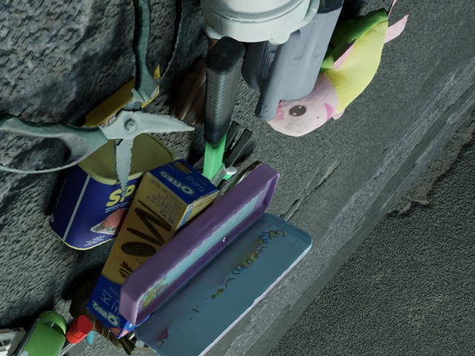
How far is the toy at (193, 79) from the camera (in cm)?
64.6
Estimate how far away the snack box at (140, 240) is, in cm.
66.7
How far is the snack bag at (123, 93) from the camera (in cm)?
58.5
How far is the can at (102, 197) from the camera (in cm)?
63.6
